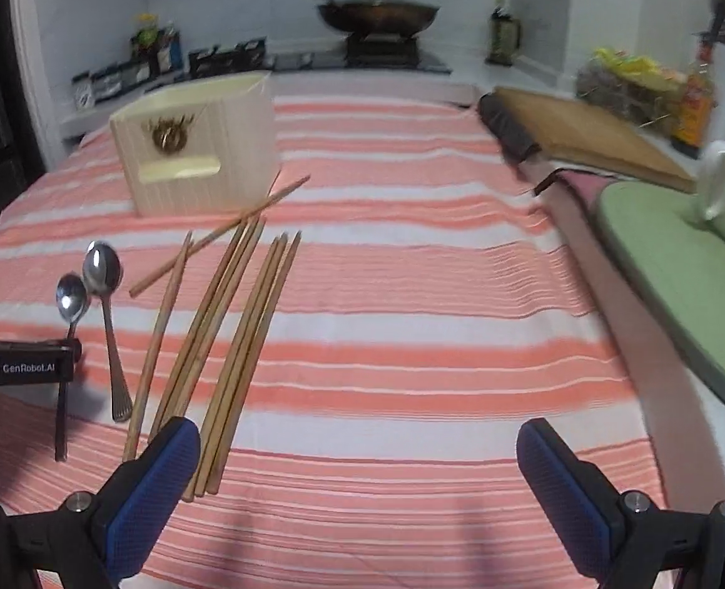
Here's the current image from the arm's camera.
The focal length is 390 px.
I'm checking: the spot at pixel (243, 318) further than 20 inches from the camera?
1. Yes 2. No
2
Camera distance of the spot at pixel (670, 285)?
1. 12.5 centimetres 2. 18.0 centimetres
2
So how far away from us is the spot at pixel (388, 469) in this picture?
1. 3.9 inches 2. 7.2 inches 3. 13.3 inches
2
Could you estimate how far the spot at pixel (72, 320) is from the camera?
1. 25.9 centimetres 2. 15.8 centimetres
1
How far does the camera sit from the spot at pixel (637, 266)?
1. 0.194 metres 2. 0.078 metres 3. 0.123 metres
1
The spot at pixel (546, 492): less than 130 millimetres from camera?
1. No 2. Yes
2
